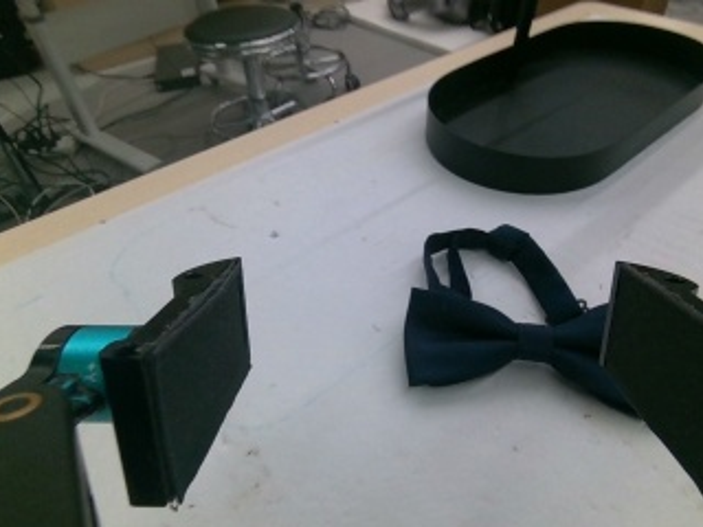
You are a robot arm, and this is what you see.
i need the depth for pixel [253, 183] 356 mm.
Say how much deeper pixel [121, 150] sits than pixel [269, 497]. 1399 mm.
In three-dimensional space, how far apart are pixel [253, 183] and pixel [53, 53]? 1482 mm.
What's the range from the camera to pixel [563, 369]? 209 mm.
